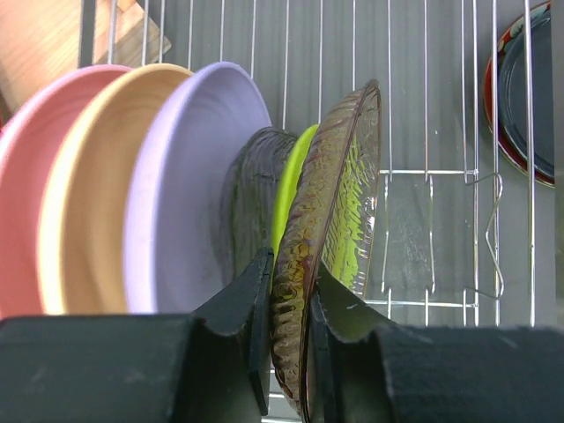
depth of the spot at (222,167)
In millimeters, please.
180
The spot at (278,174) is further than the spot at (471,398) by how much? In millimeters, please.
156
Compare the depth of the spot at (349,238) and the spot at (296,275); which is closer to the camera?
spot at (296,275)
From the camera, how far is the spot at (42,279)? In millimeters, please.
124
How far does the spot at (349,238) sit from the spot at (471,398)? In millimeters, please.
162
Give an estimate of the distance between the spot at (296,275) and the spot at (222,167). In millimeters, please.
95
